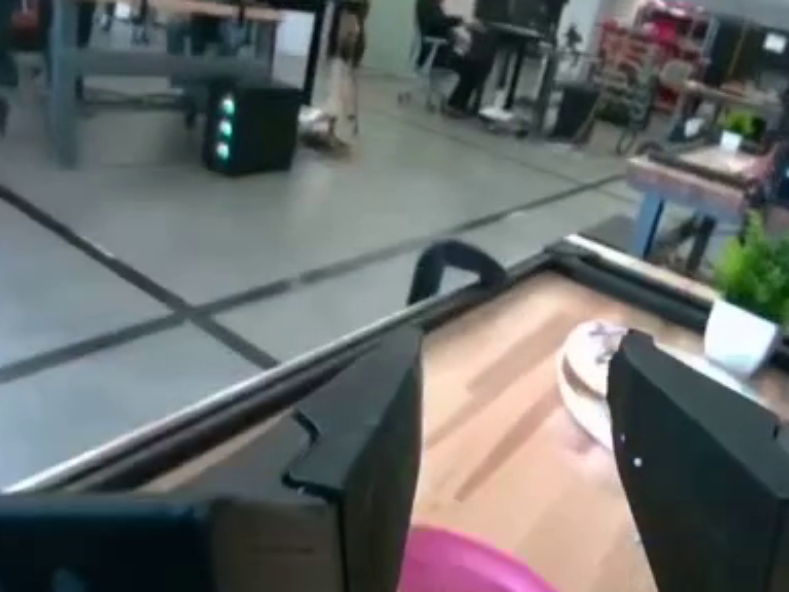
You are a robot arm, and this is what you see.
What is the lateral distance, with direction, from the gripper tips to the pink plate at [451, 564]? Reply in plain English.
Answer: To line the gripper up with the pink plate at [451, 564], it needs to move 2.0 cm to the left.
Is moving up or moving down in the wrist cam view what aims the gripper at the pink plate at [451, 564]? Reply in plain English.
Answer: In the wrist camera image, pointing straight at the pink plate at [451, 564] requires the gripper to move down.
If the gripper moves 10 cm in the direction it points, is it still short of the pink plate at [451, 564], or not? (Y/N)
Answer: Y.
